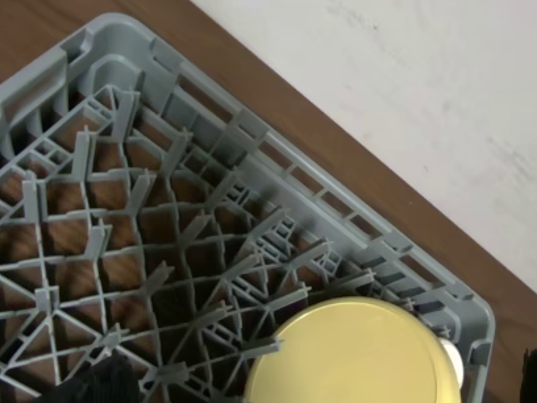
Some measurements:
How far ahead of your fingertips is the yellow plate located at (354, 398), counting only the way the gripper faces?
(A) 10 centimeters
(B) 30 centimeters
(C) 17 centimeters
=> (C)
Looking at this wrist-camera photo, should the end effector go up or down to be pointed right at the yellow plate?
(A) down
(B) up
=> (A)
